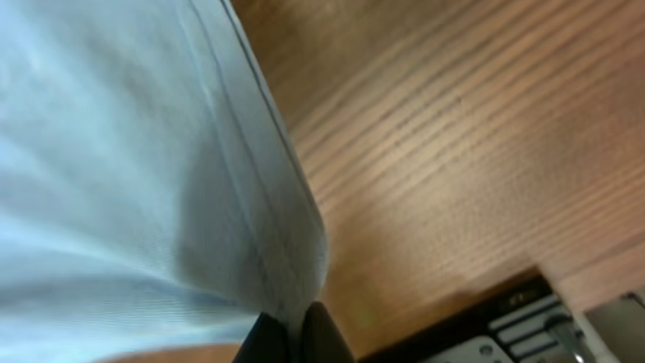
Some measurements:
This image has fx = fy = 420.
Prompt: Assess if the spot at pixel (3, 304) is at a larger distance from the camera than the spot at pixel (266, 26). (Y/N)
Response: Y.

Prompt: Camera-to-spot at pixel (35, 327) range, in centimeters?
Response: About 28.9 cm.

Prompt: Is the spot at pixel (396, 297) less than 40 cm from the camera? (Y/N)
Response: Y.

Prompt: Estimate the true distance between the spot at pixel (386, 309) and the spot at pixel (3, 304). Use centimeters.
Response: About 28.1 cm.

